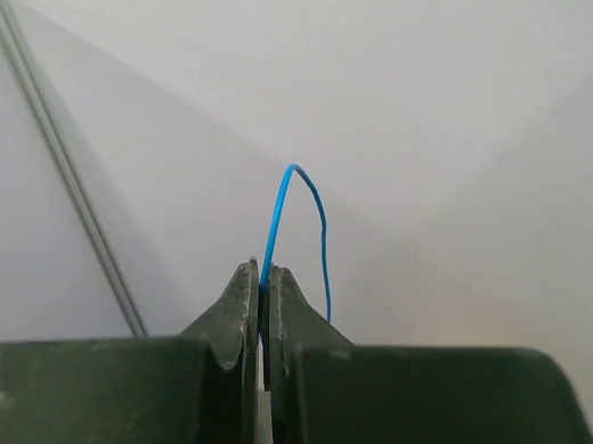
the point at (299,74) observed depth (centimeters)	65
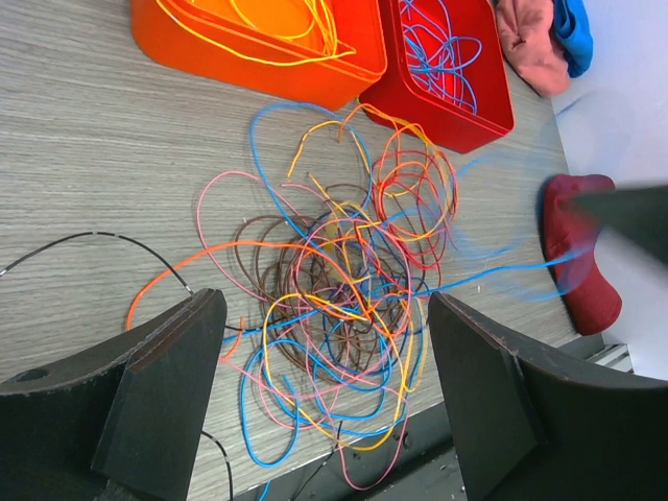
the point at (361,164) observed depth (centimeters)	38
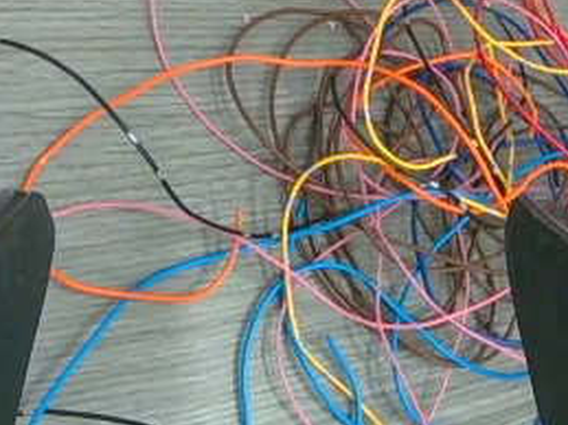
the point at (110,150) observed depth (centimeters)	26
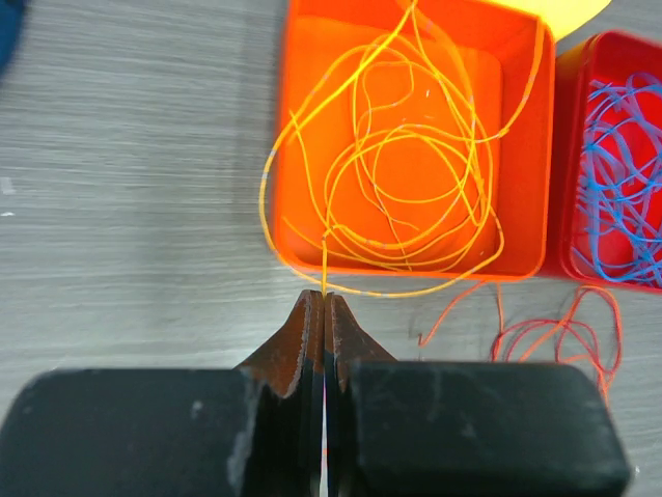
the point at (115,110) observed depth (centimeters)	27
